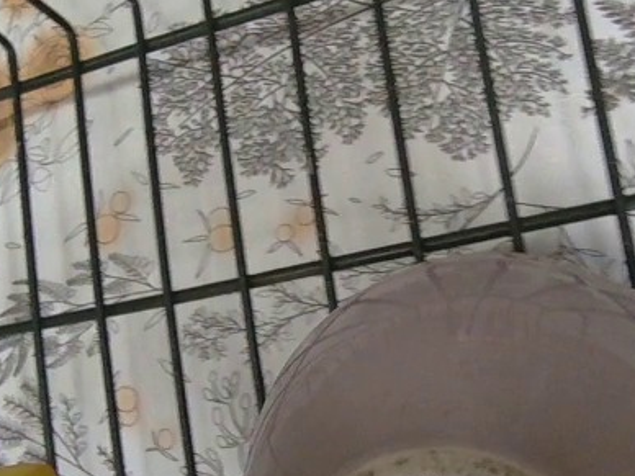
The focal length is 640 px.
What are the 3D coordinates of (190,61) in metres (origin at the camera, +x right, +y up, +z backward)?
(-0.044, 0.061, -0.227)

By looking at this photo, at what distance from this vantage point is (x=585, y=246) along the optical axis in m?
0.172

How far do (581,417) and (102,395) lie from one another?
0.601ft

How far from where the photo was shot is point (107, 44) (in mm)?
242

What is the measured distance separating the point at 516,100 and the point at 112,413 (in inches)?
6.67

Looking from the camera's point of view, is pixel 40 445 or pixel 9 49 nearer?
pixel 40 445

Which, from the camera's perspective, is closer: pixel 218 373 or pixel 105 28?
pixel 218 373

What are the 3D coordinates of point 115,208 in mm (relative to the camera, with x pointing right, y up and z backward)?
(-71, 10, -234)

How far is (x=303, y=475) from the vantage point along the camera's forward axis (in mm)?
103

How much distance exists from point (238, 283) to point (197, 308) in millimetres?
17

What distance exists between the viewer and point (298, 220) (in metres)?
0.206

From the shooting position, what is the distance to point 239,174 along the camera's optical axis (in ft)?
0.708

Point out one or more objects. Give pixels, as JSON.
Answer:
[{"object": "lavender bowl", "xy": [499, 380]}]

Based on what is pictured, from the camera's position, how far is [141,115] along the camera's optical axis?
9.19 inches

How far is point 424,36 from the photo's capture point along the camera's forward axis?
195mm

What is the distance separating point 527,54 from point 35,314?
0.194 meters

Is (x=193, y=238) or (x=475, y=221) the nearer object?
(x=475, y=221)

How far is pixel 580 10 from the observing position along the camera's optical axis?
178 mm
